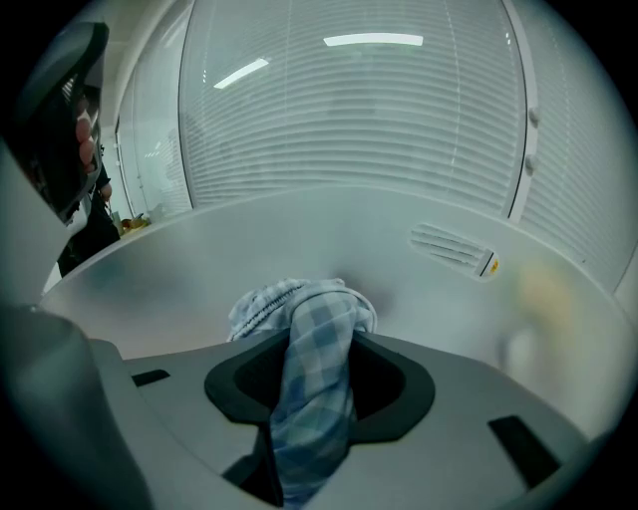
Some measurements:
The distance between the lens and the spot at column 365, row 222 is 28.5 cm.
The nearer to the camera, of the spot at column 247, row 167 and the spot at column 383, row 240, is the spot at column 383, row 240.
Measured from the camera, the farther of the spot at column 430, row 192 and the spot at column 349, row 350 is the spot at column 430, row 192.
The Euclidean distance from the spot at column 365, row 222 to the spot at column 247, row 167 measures 34.8 cm.
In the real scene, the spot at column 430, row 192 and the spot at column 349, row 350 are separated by 31.1 cm, point to point.
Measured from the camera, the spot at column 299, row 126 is 26.7 cm away.
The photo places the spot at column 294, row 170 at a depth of 32.4 cm.
